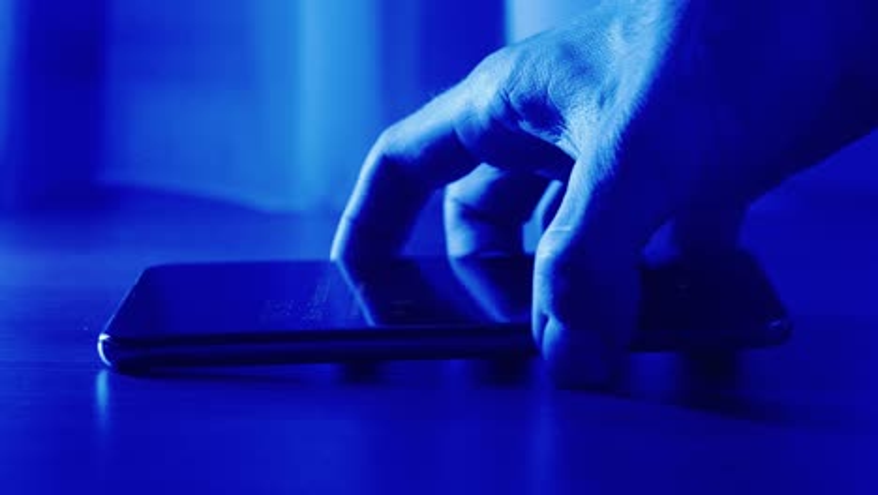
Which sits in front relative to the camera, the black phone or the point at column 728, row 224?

The black phone is closer.

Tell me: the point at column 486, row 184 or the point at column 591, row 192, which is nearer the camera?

The point at column 591, row 192 is in front.

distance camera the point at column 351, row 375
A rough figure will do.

40 cm or so.

